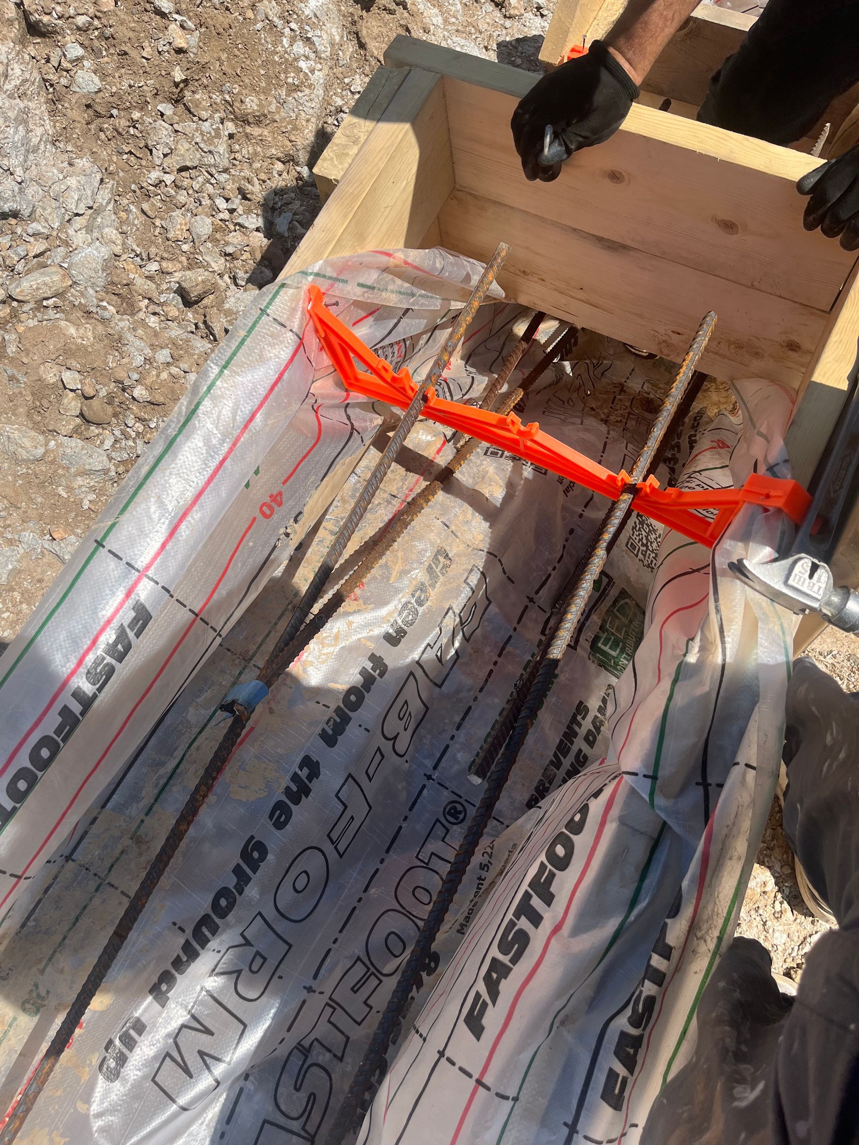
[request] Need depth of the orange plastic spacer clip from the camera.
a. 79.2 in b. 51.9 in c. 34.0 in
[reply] c
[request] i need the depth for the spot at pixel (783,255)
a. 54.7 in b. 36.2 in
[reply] b
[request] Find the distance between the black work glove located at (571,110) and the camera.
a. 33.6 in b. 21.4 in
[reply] a
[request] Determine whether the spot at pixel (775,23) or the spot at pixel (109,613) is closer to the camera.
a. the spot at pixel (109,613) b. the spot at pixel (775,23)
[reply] a
